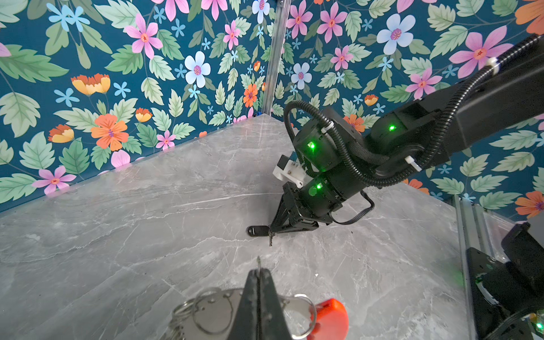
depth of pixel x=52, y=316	248 mm
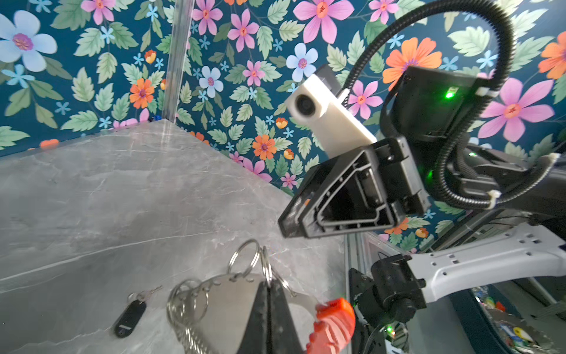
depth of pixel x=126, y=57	511 mm
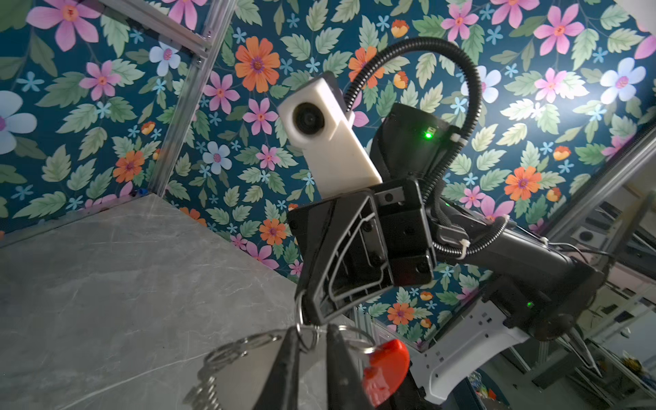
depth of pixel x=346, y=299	127 mm
